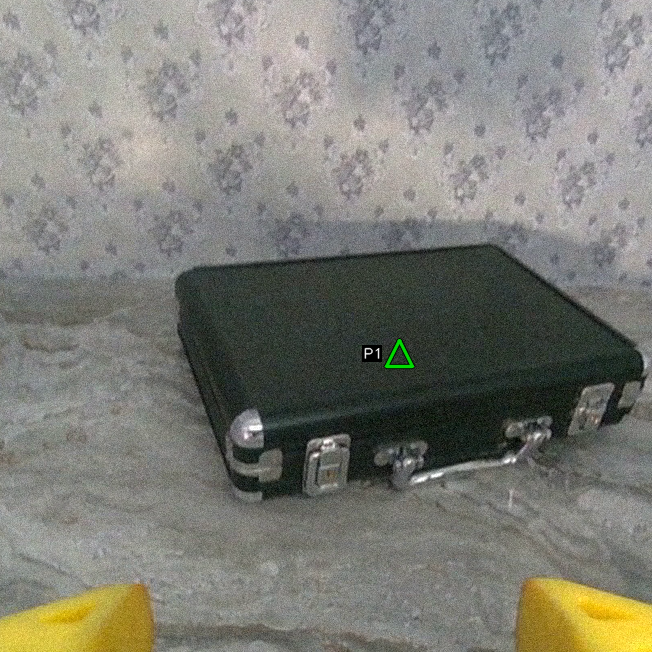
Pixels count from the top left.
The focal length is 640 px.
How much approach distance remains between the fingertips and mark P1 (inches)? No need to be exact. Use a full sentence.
In the pointing direction, the distance still to close between the jaws and mark P1 is 12 inches.
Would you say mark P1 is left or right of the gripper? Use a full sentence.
In this image, mark P1 sits on the gripper's right.
